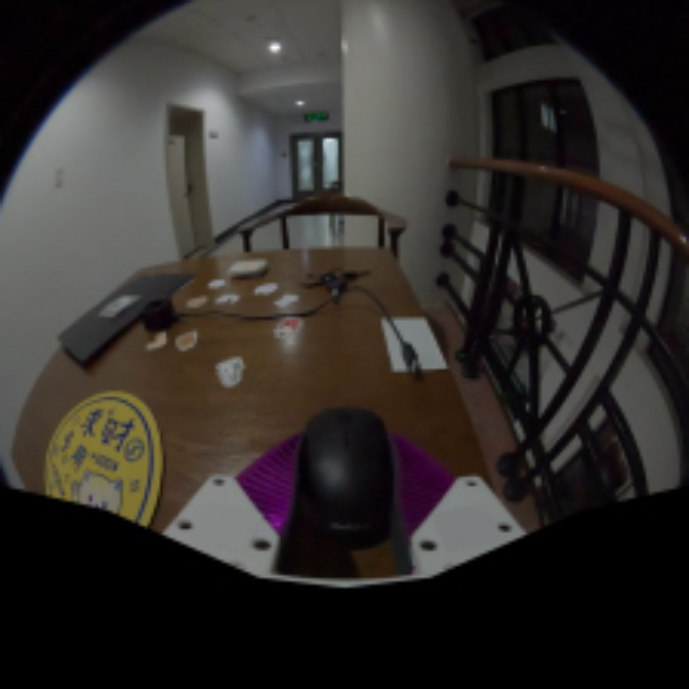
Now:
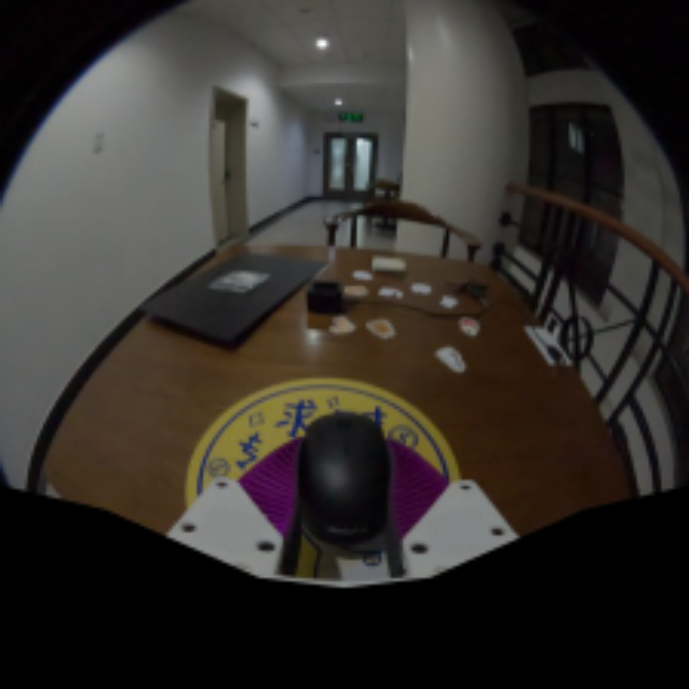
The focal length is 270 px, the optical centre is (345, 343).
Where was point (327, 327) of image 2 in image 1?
[147, 344]
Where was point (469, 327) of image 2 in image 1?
[285, 329]
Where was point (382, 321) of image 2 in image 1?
[192, 333]
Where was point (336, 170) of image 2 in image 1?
[305, 171]
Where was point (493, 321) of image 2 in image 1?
[332, 316]
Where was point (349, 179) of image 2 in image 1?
[318, 179]
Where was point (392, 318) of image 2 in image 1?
[204, 328]
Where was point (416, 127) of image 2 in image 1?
[351, 117]
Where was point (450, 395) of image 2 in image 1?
[196, 414]
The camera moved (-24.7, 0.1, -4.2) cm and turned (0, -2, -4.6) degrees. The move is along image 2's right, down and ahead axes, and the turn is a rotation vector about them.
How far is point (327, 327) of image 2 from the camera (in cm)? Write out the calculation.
Match in image 1: (147, 344)
Lens distortion: too large to triangulate
Estimated depth ~ 35.8 cm
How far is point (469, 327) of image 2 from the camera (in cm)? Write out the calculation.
Match in image 1: (285, 329)
Lens distortion: too large to triangulate
Estimated depth ~ 37.7 cm
